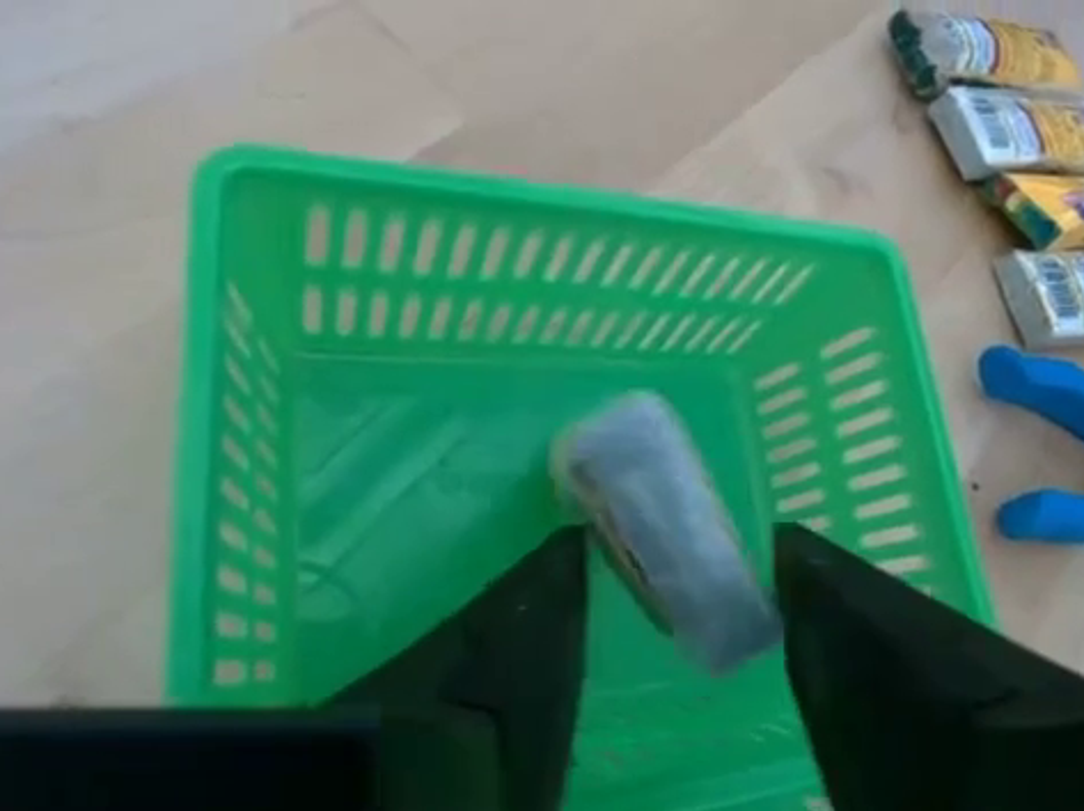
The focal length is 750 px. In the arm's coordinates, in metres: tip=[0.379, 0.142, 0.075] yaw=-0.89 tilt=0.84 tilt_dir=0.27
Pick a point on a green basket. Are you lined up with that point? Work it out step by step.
Green basket: pixel (429, 308)
Spot straight below the gripper: (673, 550)
Gap right in the image ≈ -0.032 m
Gap up in the image ≈ 0.064 m
Image right, in the arm's axes = (cos(yaw), sin(yaw)) = (cos(-0.89), sin(-0.89)) = (0.629, -0.777)
Image up, in the arm's axes = (-sin(yaw), cos(yaw)) = (0.777, 0.629)
Move = gap right · image right + gap up · image up = -0.032 · (0.629, -0.777) + 0.064 · (0.777, 0.629) = (0.030, 0.065) m
Target = tip + move = (0.379, 0.142) + (0.030, 0.065) = (0.409, 0.207) m
Length of the move = √(0.030² + 0.065²) = 0.072 m
Lined up (within 0.02 m)? 0.072 ≥ 0.02, so no
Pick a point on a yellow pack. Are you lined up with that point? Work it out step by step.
Yellow pack: pixel (1075, 214)
Spot straight below the gripper: (673, 550)
Gap right in the image ≈ 0.195 m
Gap up in the image ≈ 0.152 m
Image right, in the arm's axes = (cos(yaw), sin(yaw)) = (cos(-0.89), sin(-0.89)) = (0.629, -0.777)
Image up, in the arm's axes = (-sin(yaw), cos(yaw)) = (0.777, 0.629)
Move = gap right · image right + gap up · image up = 0.195 · (0.629, -0.777) + 0.152 · (0.777, 0.629) = (0.241, -0.056) m
Target = tip + move = (0.379, 0.142) + (0.241, -0.056) = (0.620, 0.086) m
Length of the move = √(0.241² + (-0.056)²) = 0.247 m
Lined up (within 0.02 m)? 0.247 ≥ 0.02, so no
